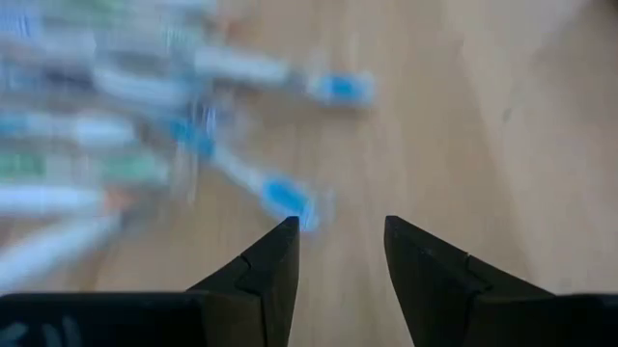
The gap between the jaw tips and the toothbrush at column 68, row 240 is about 5in.
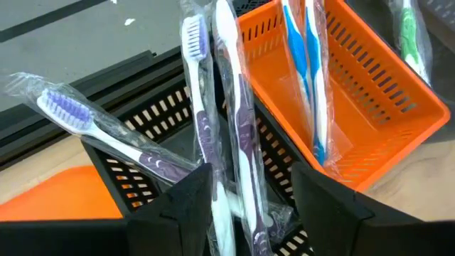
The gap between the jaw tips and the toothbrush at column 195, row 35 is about 4in.
